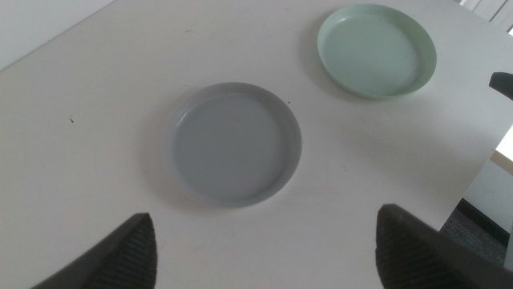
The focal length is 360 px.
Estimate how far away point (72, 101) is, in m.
0.544
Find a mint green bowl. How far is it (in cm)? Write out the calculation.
Position in the image: (374, 44)
Edges: (318, 51), (435, 51)
Apparent span = 435 - 318 = 117 px
Real span ≈ 19.3 cm
Depth = focal length × real span / apparent span = 360 × 19.3 / 117 = 59.4 cm
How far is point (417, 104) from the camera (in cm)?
56.4
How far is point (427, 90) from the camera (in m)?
0.580
